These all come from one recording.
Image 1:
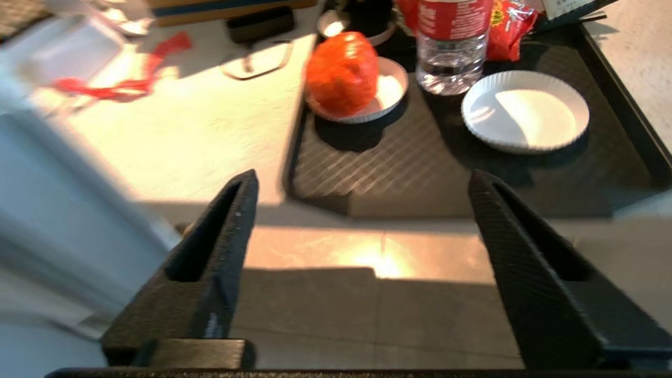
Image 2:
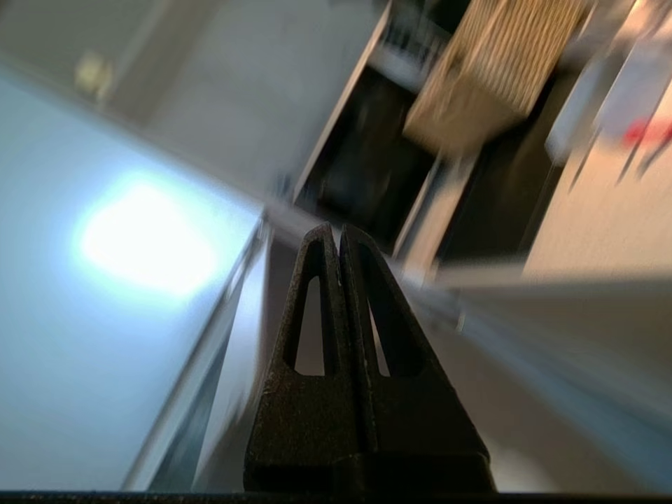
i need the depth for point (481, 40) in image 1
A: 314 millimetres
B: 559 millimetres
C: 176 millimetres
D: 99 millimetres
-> A
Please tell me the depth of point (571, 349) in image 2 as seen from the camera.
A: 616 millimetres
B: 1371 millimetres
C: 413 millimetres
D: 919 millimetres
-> D
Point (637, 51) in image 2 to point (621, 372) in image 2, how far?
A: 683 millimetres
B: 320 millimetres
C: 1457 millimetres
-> A
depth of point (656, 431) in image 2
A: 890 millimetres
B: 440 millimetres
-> A
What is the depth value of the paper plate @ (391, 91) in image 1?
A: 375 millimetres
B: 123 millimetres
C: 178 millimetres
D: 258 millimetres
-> A
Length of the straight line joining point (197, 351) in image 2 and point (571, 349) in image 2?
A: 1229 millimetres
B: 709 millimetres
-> B
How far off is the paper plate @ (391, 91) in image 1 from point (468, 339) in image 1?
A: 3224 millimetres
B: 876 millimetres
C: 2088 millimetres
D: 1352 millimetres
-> B
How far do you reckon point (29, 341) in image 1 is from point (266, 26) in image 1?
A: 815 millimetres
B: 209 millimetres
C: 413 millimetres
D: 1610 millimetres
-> A
